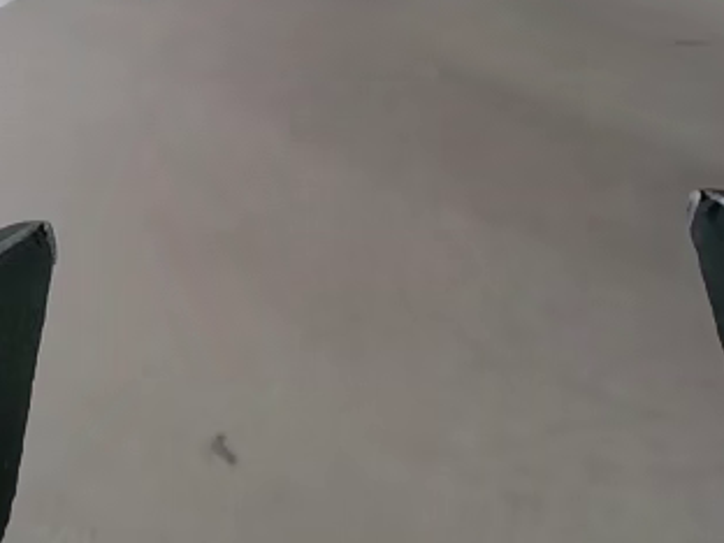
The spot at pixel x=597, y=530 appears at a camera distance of 216 mm.
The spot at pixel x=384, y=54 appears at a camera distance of 358 mm.
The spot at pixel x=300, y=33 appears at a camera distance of 361 mm.
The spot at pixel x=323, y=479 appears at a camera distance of 215 mm.
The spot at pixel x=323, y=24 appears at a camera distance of 367 mm.
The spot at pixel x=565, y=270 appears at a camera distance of 279 mm.
